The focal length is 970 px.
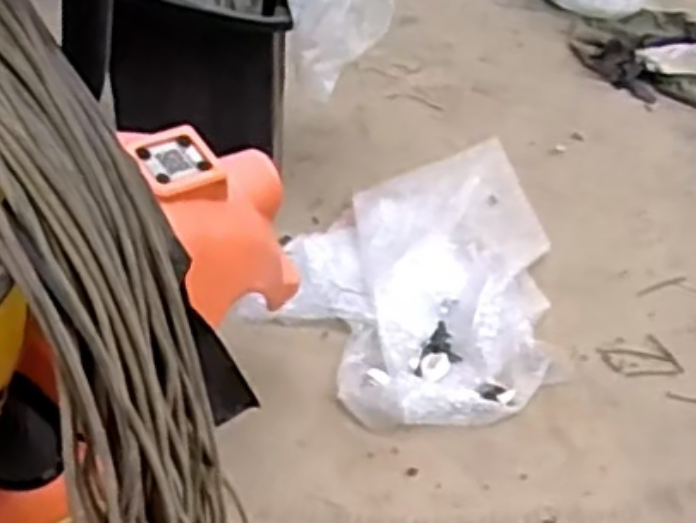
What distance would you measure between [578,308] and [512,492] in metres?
0.307

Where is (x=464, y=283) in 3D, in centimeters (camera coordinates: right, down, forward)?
(13.9, 2.5, 114.7)

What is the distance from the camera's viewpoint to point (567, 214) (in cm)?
132.6

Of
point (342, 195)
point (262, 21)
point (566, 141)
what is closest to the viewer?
point (262, 21)

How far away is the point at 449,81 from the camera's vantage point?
160.9 cm

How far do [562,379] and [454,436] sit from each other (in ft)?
0.522

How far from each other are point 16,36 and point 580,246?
3.233ft

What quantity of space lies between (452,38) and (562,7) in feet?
0.736

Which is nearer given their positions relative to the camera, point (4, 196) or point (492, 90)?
point (4, 196)

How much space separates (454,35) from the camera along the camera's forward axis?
1.684m

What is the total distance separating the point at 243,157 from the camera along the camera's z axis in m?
0.773

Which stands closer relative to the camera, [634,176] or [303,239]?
[303,239]

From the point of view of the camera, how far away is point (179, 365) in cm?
46.0

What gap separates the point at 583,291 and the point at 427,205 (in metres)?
0.235

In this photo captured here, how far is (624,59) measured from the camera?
1595mm

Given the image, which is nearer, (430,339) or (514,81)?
(430,339)

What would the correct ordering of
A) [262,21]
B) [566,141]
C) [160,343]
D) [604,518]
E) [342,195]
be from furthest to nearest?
[566,141]
[342,195]
[262,21]
[604,518]
[160,343]

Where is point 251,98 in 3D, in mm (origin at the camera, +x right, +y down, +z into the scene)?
(-112, -189, 1125)

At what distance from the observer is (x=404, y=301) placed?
112.2 centimetres

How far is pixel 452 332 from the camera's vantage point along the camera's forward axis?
3.614 ft

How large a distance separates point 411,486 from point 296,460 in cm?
11.7

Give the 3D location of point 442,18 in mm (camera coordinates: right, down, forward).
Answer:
(168, -433, 1721)

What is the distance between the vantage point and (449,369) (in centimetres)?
106.9
